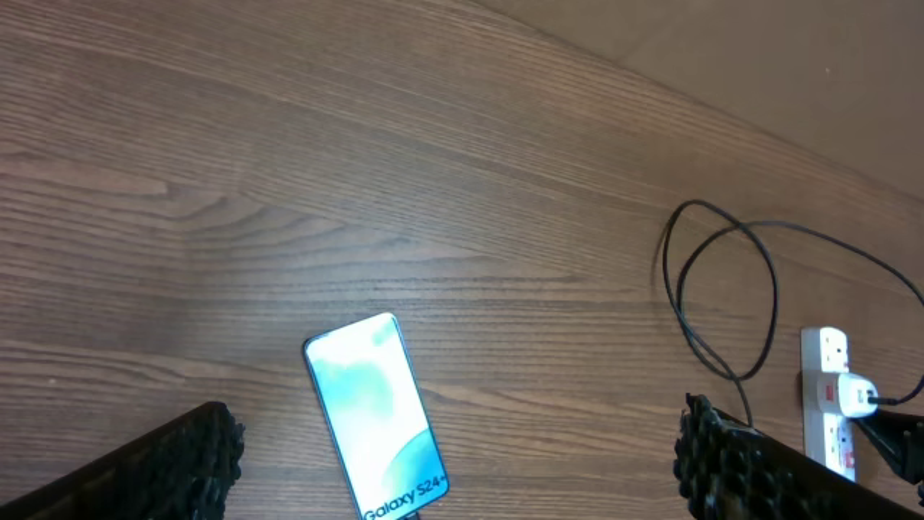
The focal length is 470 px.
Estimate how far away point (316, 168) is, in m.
0.389
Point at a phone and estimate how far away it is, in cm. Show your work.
Location: (357, 358)
Edge pixels: (332, 435), (422, 406)
Span in the image = √((422 − 332)² + (435 − 406)²) = 95 px
True span ≈ 7.2 cm
Distance = focal length × true span ÷ span in the image = 470 × 7.2 ÷ 95 = 35.6 cm
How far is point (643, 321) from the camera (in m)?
0.504
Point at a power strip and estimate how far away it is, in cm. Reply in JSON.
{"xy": [826, 426], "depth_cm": 56.8}
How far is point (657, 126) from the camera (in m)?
0.554
